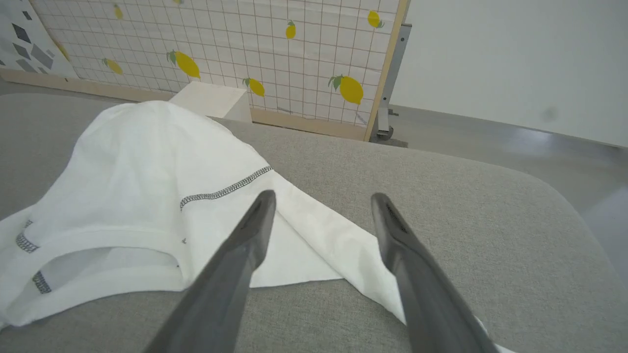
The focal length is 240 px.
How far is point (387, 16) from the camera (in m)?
0.61
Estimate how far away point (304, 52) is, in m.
0.73
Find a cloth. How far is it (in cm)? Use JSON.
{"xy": [123, 232], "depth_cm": 22.7}
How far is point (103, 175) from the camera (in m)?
0.25
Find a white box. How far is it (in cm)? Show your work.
Position in the image: (214, 101)
Edges: (176, 94), (249, 106)
Apparent size = √((249 − 176)² + (106 − 94)²) = 74 px
Actual size ≈ 24.6 cm
Distance from the camera = focal length × actual size / apparent size = 240 × 24.6 / 74 = 79.8 cm
